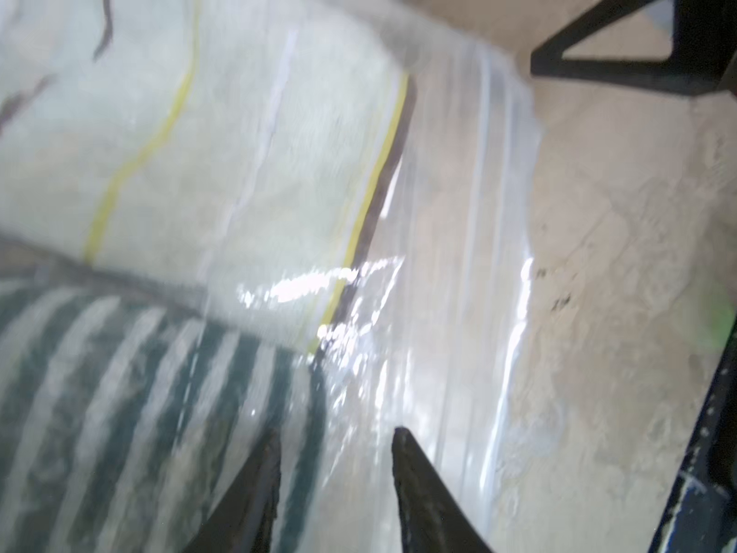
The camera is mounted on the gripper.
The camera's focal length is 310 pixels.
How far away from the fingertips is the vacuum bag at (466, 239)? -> around 5.9 in
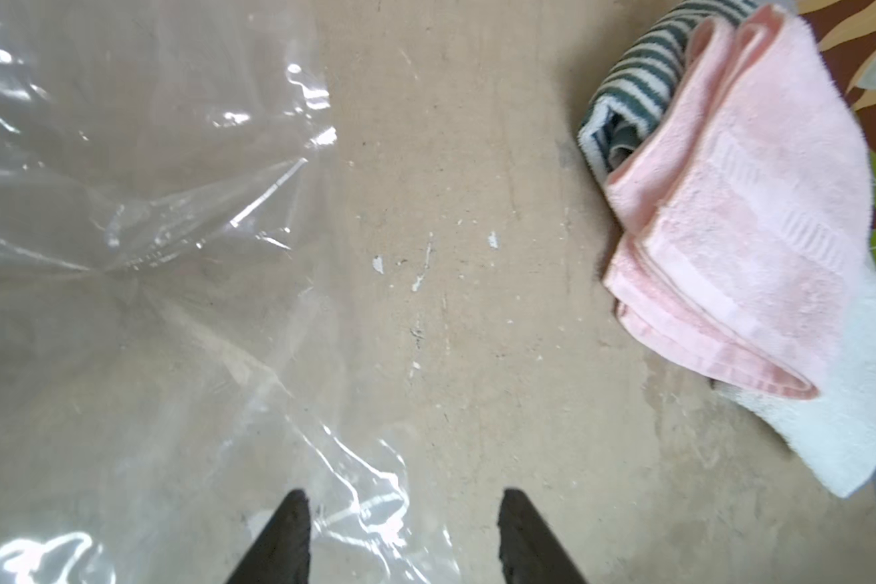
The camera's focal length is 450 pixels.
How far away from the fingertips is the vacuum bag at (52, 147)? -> around 6.5 in
